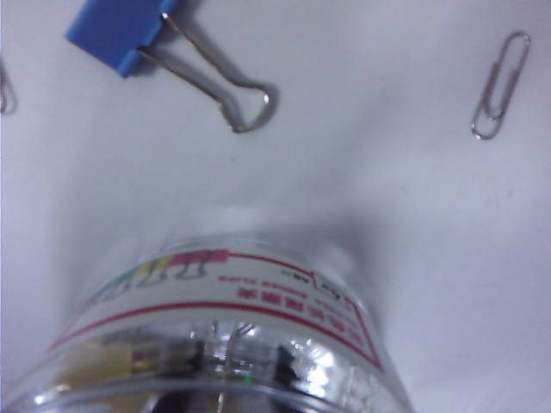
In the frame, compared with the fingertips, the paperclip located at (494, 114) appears higher.
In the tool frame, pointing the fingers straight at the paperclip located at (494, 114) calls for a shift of 6.6 cm right and 4.7 cm up.
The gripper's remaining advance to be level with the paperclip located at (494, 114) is 4.3 cm.
